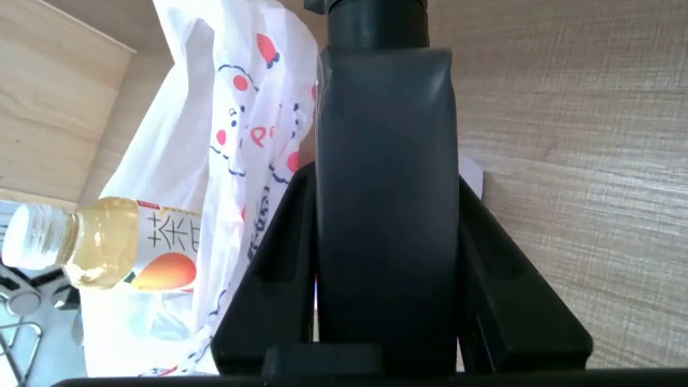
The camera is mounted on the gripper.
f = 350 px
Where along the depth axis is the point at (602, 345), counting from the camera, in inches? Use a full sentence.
Looking through the camera, the point at (602, 345) is about 7.0 inches away.
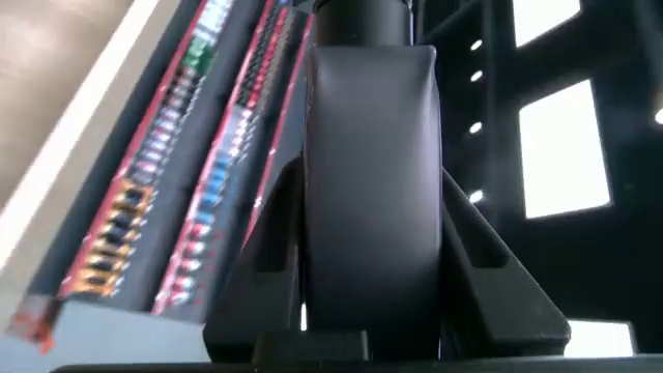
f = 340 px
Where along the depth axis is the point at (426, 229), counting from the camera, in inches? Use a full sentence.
Looking through the camera, the point at (426, 229) is about 3.4 inches away.
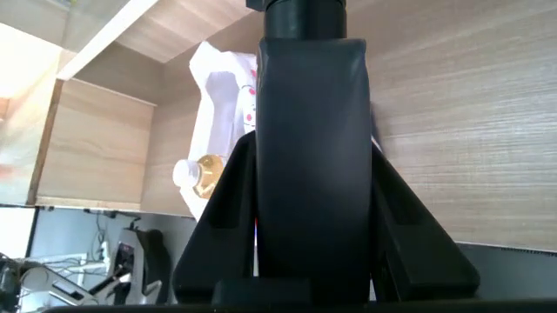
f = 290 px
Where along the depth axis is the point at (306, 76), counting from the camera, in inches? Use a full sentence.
Looking through the camera, the point at (306, 76) is about 3.2 inches away.
